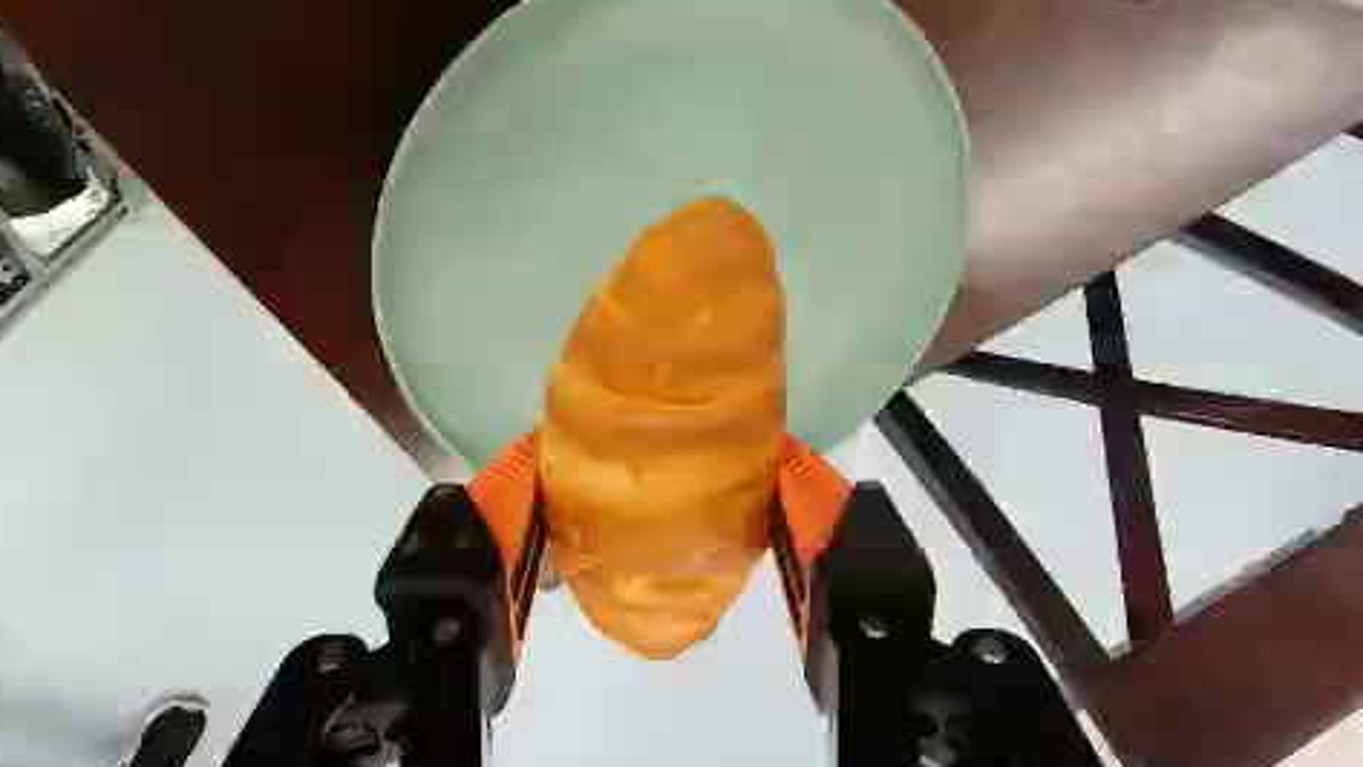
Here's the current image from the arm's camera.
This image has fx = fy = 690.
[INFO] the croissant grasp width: 0.057 m
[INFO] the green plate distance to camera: 0.261 m
